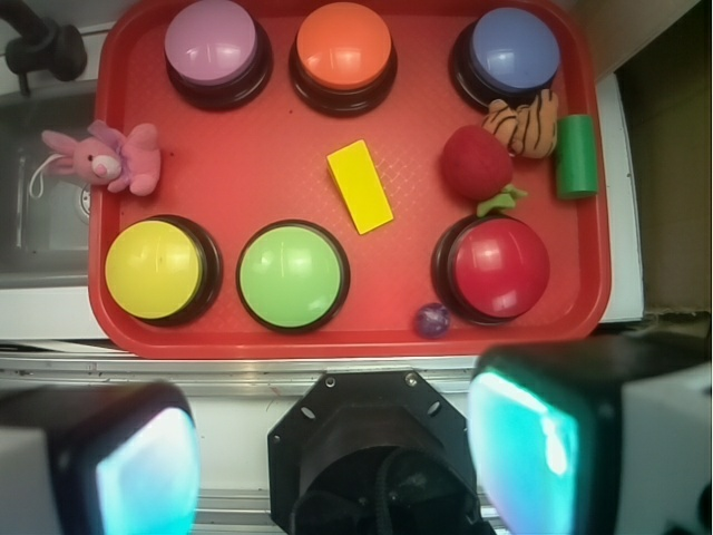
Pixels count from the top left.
Q: longest dimension the small yellow wedge-shaped block
(Unit: cm) A rough figure will do.
A: 6 centimeters
Q: How far is the pink bunny from me, looking through this camera? (Unit: cm) A rough figure will do.
A: 25 centimeters
Q: Ignore everything else; how wide is the small yellow wedge-shaped block? (Unit: cm) A rough figure will do.
A: 3 centimeters
Q: Does the purple ball fit in 1 centimeter of space side to side? Return a boolean.
A: False
Q: Determine the physical width of the green cylinder. (Unit: cm) A rough figure will do.
A: 3 centimeters
Q: What is the real-world size of the green cylinder at its longest? (Unit: cm) A rough figure will do.
A: 6 centimeters
Q: How far is the plush strawberry @ (477, 162) located from the yellow button @ (155, 269)? (Unit: cm) A rough figure will do.
A: 24 centimeters
